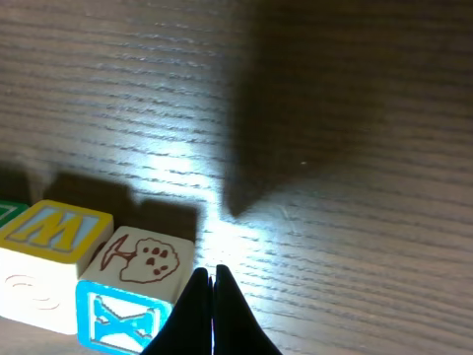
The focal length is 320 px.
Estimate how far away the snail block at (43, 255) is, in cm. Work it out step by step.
Actual size: about 4.1 cm
Opposite edges: (24, 322), (59, 203)
Apparent size = sqrt((59 - 24)^2 + (322 - 203)^2) = 124 px
Depth = focal length * actual size / apparent size = 320 * 4.1 / 124 = 10.6 cm
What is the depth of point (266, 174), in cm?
10.2
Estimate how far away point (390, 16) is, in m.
0.080
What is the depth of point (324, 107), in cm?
9.1
